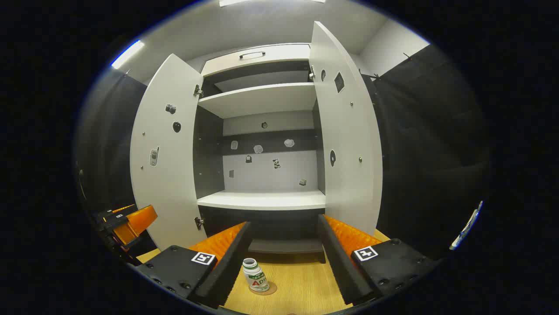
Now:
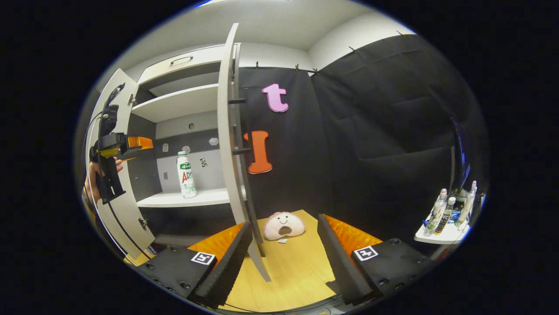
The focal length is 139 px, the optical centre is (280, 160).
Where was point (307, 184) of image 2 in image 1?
hidden
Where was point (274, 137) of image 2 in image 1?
hidden
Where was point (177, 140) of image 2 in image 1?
[248, 138]
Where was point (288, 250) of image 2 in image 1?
hidden
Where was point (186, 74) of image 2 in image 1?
[258, 70]
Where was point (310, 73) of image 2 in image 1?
[372, 79]
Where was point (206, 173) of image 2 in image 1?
[279, 175]
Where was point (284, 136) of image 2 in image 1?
hidden
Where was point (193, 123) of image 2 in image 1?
[267, 122]
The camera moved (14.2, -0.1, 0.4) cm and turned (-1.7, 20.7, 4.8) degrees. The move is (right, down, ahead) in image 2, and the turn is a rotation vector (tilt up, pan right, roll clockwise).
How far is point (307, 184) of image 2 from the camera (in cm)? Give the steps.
Same point in image 1: hidden, so can't triangulate
Depth ≈ 102.5 cm
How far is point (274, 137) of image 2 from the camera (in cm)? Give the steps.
Same point in image 1: hidden, so can't triangulate
Depth ≈ 95.2 cm
